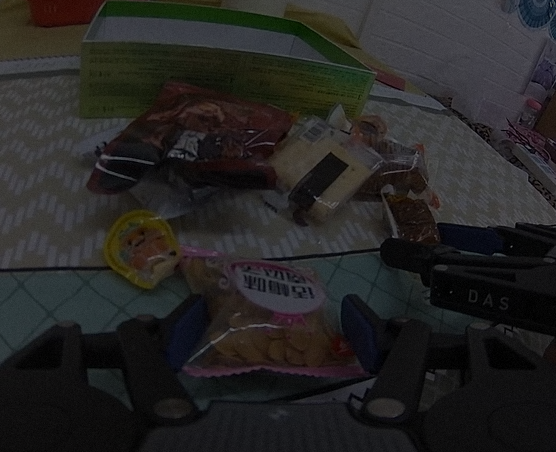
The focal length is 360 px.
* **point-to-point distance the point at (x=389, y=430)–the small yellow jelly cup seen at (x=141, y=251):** 147 millimetres
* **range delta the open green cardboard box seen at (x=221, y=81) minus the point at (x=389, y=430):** 238 millimetres
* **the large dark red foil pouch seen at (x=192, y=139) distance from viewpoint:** 192 millimetres
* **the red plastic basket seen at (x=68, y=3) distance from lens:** 433 millimetres
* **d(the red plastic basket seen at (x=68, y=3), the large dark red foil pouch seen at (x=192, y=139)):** 491 millimetres
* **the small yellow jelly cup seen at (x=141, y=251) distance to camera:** 171 millimetres
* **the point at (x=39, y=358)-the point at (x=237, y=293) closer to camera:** the point at (x=39, y=358)
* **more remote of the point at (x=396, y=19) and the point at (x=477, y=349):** the point at (x=396, y=19)
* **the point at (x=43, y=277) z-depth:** 158 millimetres
